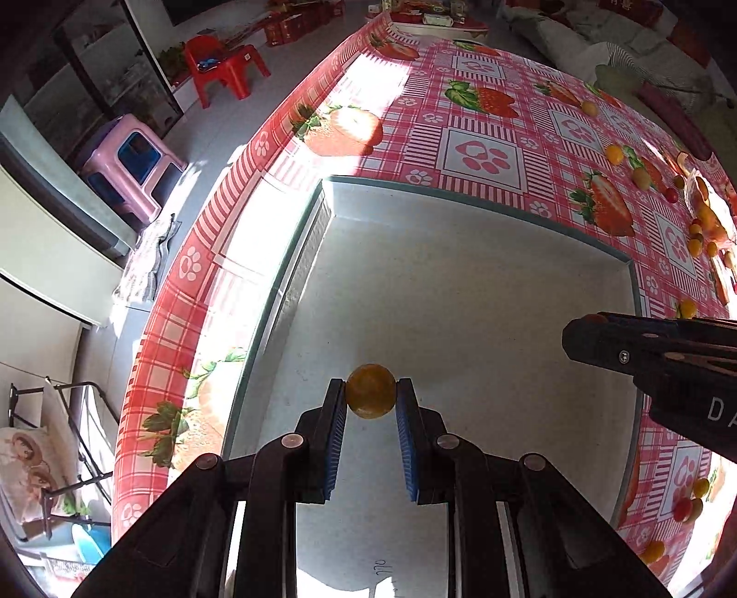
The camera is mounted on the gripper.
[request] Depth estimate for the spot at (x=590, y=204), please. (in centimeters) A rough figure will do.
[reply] 18
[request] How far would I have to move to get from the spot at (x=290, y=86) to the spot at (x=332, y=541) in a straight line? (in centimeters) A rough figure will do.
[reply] 193
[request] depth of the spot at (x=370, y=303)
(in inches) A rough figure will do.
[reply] 6
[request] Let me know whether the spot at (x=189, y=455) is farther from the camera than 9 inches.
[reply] no
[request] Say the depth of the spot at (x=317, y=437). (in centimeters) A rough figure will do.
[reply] 8
